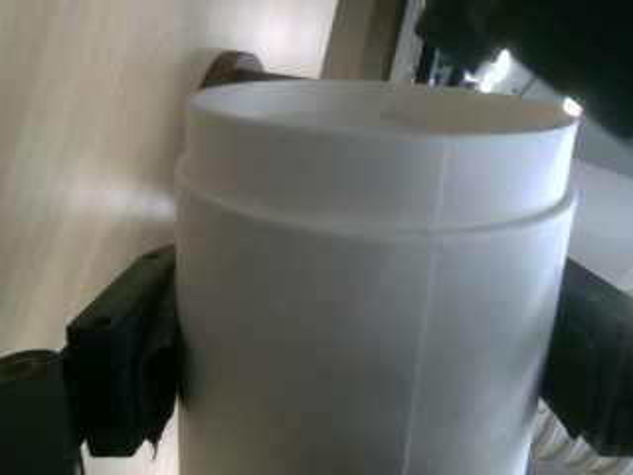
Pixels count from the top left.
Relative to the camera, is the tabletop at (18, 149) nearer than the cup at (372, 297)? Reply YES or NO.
NO.
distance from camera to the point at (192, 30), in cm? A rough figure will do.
21 cm.
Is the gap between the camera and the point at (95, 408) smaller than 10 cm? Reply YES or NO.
YES.
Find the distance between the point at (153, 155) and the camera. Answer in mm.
206 mm.
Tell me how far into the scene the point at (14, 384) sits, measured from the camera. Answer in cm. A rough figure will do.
6 cm.
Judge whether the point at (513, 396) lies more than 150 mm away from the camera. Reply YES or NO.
NO.
